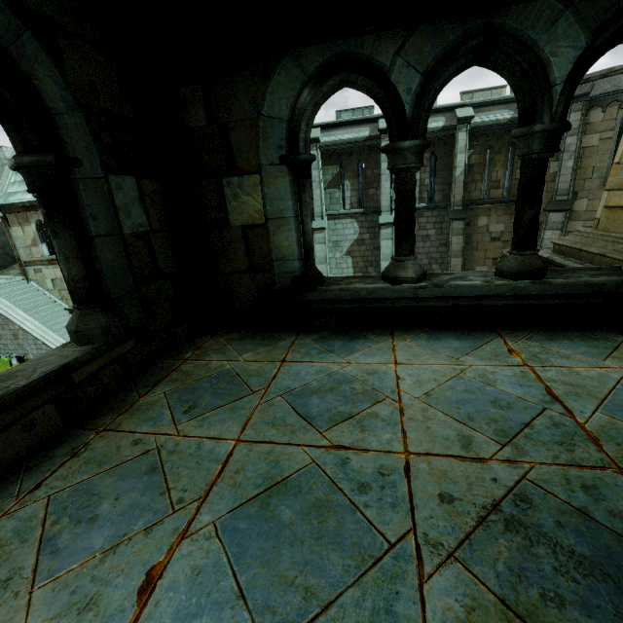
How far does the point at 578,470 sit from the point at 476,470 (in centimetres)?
41

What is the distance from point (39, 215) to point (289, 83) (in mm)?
19743

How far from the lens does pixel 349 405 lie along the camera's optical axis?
1.88 metres

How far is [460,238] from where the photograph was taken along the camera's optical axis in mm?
16328

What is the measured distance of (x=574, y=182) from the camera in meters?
13.8

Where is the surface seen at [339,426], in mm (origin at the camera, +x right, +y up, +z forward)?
(152, -632, 1706)

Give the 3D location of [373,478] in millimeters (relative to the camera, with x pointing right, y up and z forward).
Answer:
(272, -736, 1373)

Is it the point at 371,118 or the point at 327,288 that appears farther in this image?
the point at 371,118

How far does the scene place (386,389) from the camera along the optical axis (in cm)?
199

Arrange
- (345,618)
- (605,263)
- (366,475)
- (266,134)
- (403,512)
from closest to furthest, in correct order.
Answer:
1. (345,618)
2. (403,512)
3. (366,475)
4. (266,134)
5. (605,263)

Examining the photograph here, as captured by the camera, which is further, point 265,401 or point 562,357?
point 562,357

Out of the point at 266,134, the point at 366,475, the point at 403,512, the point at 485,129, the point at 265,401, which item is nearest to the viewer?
the point at 403,512

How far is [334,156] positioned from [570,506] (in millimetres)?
18118

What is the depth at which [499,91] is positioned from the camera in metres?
17.3

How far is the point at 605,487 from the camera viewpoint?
1241mm

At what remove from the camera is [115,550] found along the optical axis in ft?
3.84

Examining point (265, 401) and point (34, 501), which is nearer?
point (34, 501)

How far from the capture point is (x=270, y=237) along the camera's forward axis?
9.40 ft

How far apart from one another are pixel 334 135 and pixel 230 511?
1824 centimetres

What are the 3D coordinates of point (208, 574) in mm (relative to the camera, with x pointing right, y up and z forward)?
(-351, -900, 1064)

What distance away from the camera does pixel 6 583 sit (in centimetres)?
109

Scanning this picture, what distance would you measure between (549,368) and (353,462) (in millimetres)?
1540

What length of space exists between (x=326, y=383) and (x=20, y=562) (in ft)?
5.23
